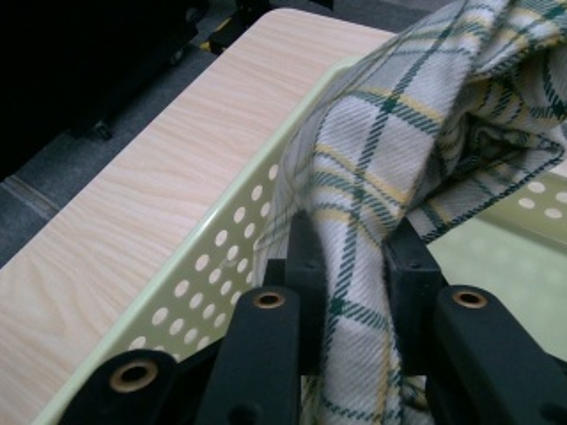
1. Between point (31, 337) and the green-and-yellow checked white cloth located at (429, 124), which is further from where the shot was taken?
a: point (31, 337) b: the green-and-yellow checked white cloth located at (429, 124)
a
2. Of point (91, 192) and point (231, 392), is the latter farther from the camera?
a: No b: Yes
a
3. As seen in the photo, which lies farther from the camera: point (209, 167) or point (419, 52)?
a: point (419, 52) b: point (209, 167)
b
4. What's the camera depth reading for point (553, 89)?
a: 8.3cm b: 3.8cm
a
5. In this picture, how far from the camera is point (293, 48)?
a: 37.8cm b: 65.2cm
a
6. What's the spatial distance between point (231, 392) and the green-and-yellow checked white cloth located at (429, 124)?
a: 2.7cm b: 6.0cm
b
